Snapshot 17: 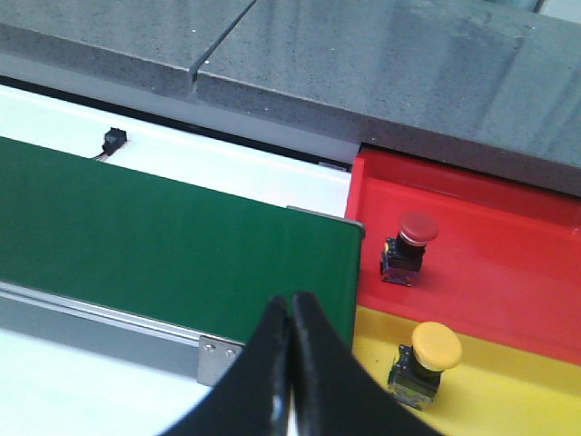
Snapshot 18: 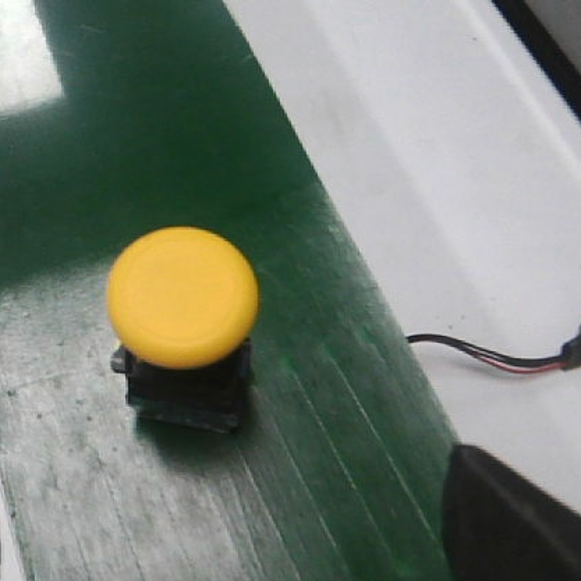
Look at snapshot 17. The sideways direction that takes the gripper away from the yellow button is left.
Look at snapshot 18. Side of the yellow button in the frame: left.
